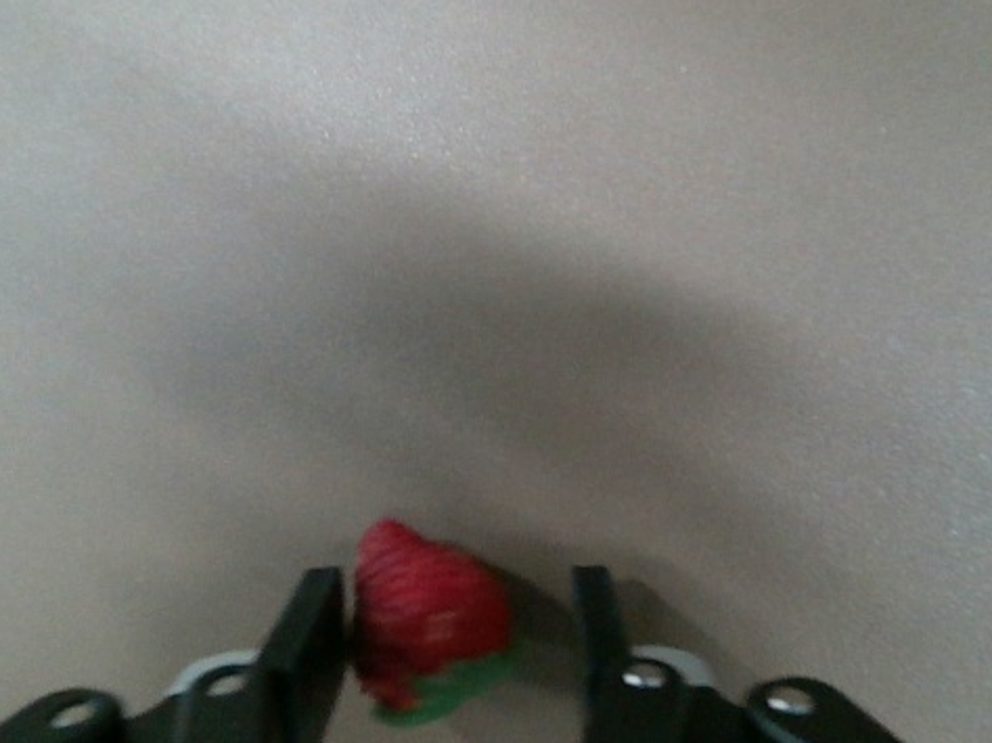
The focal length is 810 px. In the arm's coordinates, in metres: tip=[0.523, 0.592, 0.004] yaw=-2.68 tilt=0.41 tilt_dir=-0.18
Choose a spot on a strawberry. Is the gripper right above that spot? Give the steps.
Strawberry: pixel (425, 616)
Going straight down, the gripper lands at: (456, 612)
Gap right in the picture ≈ 0.004 m
Gap up in the picture ≈ 0.004 m
Picture right, in the arm's axes = (cos(yaw), sin(yaw)) = (cos(-2.68), sin(-2.68)) = (-0.895, -0.445)
Picture up, in the arm's axes = (-sin(yaw), cos(yaw)) = (0.445, -0.895)
Move = gap right × picture right + gap up × picture up = 0.004 × (-0.895, -0.445) + 0.004 × (0.445, -0.895) = (-0.002, -0.005) m
Target = tip + move = (0.523, 0.592) + (-0.002, -0.005) = (0.521, 0.587) m
Distance to move = √((-0.002)² + (-0.005)²) = 0.005 m
Lined up (within 0.02 m)? 0.005 < 0.02, so yes
